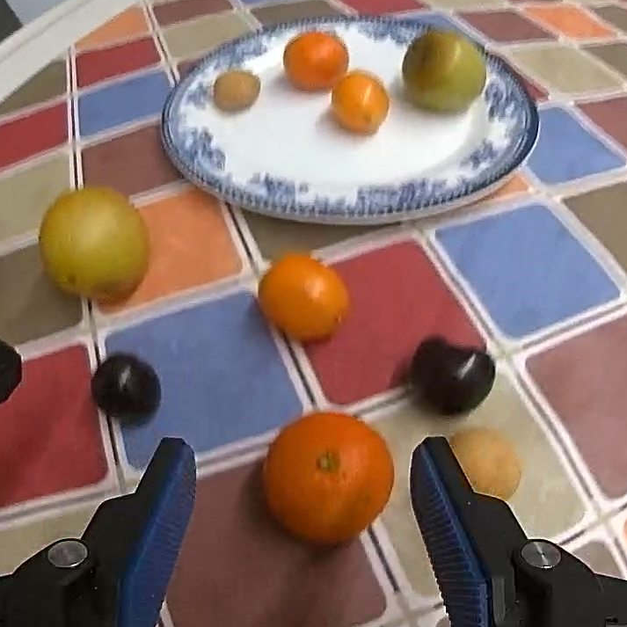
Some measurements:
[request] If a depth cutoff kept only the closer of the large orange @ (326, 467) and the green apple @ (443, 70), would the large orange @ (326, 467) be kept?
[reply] yes
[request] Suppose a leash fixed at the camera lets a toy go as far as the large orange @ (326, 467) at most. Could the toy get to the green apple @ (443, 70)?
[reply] no
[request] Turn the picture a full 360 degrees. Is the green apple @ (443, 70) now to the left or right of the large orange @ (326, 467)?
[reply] right
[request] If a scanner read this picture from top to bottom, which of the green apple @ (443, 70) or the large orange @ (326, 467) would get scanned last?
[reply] the large orange
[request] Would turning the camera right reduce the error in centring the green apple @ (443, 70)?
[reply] yes
